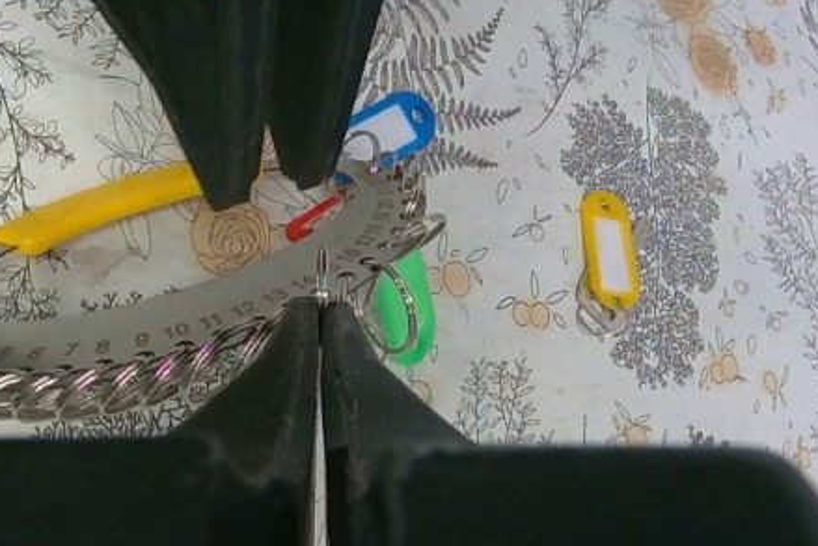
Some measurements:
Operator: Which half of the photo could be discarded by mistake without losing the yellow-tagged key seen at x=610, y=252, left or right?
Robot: Left.
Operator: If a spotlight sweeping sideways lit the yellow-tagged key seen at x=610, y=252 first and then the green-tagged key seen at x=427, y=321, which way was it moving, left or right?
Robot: Left.
